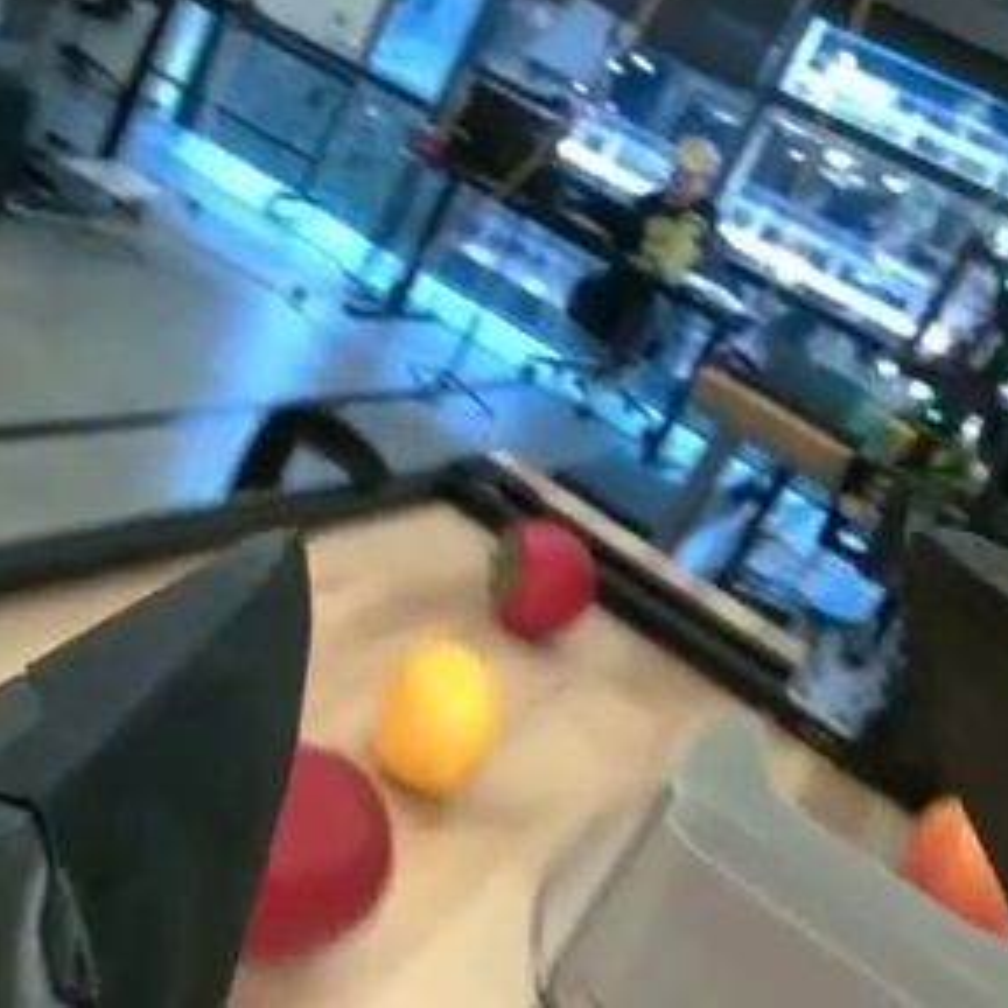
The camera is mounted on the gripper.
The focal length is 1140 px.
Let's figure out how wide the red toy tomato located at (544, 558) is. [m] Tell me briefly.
Best guess: 0.06 m.
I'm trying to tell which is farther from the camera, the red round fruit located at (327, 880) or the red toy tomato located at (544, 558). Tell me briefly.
It would be the red toy tomato.
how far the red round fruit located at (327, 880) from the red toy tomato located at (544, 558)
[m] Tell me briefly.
approx 0.34 m
